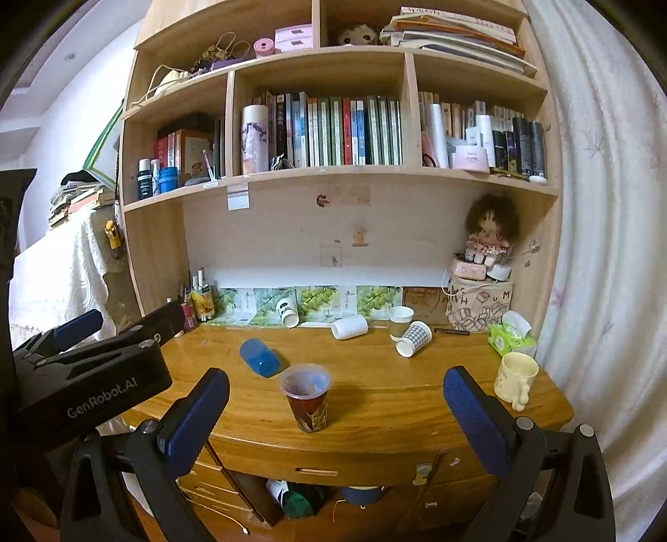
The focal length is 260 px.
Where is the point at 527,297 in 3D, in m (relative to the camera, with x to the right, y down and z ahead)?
(0.554, 0.009, 0.600)

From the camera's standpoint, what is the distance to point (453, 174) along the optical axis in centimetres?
44.1

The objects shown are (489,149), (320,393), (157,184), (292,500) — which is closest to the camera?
(320,393)

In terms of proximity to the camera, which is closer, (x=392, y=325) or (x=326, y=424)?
(x=326, y=424)

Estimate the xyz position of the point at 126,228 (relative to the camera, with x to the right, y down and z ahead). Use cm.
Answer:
(-60.7, -19.1, 53.7)

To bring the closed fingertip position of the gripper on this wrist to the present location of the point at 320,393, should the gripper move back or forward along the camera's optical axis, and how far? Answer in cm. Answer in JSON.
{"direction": "forward", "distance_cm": 25.4}

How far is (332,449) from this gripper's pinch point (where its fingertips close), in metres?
0.348

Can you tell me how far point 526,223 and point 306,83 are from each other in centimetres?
72.6

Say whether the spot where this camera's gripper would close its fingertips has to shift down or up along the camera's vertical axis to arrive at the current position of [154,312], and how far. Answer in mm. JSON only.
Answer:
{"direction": "up", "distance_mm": 27}

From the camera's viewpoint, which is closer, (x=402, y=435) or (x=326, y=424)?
(x=402, y=435)

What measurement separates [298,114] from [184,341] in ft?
2.489

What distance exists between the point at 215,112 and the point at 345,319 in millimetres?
780

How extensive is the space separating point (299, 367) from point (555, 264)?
66.7 cm

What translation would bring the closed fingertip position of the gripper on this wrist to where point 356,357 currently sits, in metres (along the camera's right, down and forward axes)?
(0.049, 0.125, 0.525)

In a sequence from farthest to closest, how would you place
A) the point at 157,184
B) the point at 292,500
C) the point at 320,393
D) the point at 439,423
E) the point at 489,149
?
the point at 292,500 > the point at 157,184 > the point at 489,149 > the point at 439,423 > the point at 320,393

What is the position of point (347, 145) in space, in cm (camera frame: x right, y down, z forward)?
(2.4, -37.4, 57.0)

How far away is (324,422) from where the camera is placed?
435mm

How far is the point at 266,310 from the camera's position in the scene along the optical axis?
919mm

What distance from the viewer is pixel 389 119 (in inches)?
20.82

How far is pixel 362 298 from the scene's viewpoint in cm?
87.4

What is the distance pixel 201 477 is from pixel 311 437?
0.454 meters

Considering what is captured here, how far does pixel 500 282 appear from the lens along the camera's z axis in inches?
26.89

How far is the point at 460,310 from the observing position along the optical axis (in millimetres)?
722

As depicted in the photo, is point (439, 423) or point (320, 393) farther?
point (439, 423)

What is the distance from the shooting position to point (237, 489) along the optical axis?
53.7 centimetres

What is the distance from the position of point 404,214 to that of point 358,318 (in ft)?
1.162

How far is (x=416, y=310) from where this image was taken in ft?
2.865
